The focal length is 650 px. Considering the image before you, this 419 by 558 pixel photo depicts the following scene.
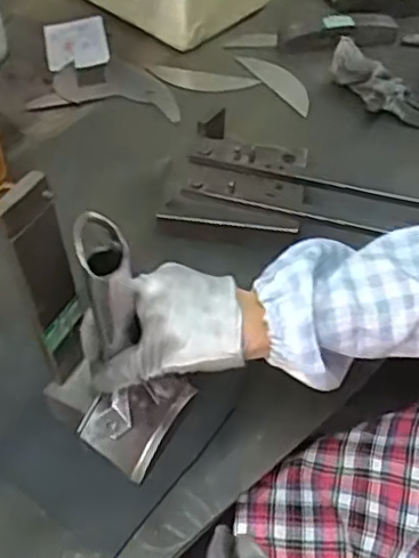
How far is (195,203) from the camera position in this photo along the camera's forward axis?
0.629m

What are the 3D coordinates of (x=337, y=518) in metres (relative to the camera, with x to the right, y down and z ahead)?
(0.099, 0.185, 0.503)

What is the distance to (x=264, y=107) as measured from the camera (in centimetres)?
77.3

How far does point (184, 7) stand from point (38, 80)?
0.208 meters

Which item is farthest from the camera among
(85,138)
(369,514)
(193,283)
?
(85,138)

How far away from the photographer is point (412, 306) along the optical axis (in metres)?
0.422

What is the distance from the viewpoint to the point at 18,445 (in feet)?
1.673

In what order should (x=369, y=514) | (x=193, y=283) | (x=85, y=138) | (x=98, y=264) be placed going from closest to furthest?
(x=98, y=264)
(x=193, y=283)
(x=369, y=514)
(x=85, y=138)

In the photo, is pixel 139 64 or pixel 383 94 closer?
pixel 383 94

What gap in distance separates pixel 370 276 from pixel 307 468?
0.603 feet

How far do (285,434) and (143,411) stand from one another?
11.8 cm

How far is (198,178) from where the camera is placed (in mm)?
640

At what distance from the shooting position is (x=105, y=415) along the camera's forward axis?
18.78 inches

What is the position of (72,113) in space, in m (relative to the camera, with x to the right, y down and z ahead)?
(-0.161, -0.195, 0.762)

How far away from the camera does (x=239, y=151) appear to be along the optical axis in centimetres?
65.5

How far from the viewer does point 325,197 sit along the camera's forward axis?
0.646 m

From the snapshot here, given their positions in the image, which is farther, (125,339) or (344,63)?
(344,63)

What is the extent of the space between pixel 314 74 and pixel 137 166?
27.4cm

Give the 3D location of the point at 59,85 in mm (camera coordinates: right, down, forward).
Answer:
(-187, -243, 811)

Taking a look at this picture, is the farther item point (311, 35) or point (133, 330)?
point (311, 35)

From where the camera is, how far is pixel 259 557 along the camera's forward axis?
16.76 inches

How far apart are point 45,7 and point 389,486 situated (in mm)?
844

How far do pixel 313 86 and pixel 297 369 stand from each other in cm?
46.8
